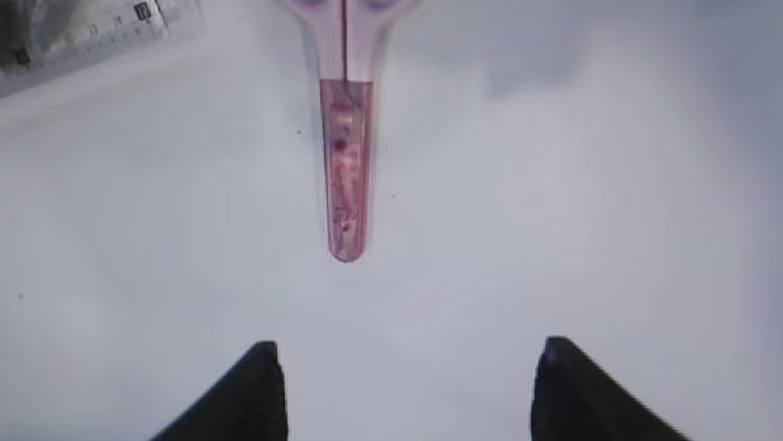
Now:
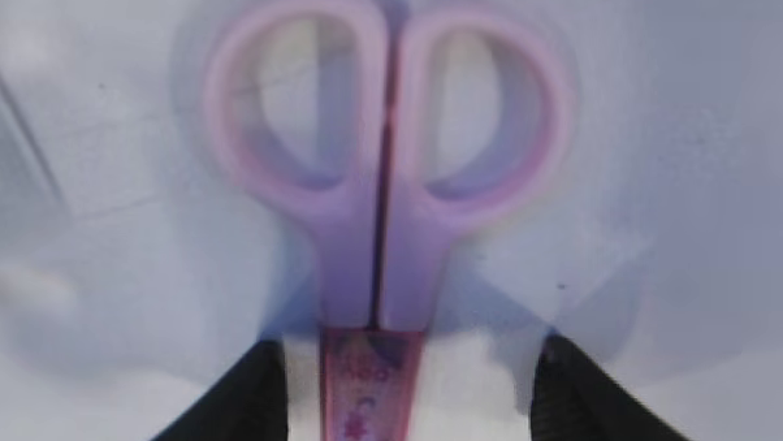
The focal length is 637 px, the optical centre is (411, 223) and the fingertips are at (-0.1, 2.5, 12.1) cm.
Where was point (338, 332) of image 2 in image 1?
[328, 82]
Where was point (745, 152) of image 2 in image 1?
out of view
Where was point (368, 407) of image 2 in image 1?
[346, 131]
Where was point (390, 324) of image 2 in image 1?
[352, 77]
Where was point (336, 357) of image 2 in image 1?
[327, 98]
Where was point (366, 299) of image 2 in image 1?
[340, 62]
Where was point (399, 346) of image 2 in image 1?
[359, 91]
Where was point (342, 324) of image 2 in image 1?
[329, 77]
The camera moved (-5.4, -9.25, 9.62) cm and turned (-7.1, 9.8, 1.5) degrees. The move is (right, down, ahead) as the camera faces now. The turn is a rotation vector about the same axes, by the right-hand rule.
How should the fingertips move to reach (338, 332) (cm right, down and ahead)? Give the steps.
Match in image 1: (328, 82)
Lens distortion: small
Without the rotation = (328, 82) rotated by (7.1, -9.8, -1.5) degrees = (203, -7)
Shift in y = -7 - 332 = -339 px
Pixels from centre = -7 - 223 = -230 px
Depth = (focal length * move down - pixels from centre * move ahead) / shift = (637 * (-9.25) - (-230) * 9.62) / (-339) = (-5892.25 - (-2212.6)) / (-339) = -3679.65 / (-339) = 10.9 cm
Right of the camera = (x - centre x) * depth / focal length = (338 - 411) * 10.9 / 637 = -1.2 cm
Down from the camera = (y - centre y) * depth / focal length = (332 - 223) * 10.9 / 637 = 1.9 cm
From the fingertips = (right, down, depth) - fingertips = (-1.2, 1.9, 10.9) - (-0.1, 2.5, 12.1) = (-1.1, -0.6, -1.2) cm
If I closed now, would that point be between the fingertips? maybe
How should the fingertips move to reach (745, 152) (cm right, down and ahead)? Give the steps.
Match in image 1: out of view, so can't triangulate
Estimated depth ~ 10.1 cm
Right of the camera = (x - centre x) * depth / focal length = (745 - 411) * 10.1 / 637 = 5.3 cm
Down from the camera = (y - centre y) * depth / focal length = (152 - 223) * 10.1 / 637 = -1.1 cm
From the fingertips = (right, down, depth) - fingertips = (5.3, -1.1, 10.1) - (-0.1, 2.5, 12.1) = (5.4, -3.6, -2.0) cm
If I closed now, would that point be between the fingertips? no
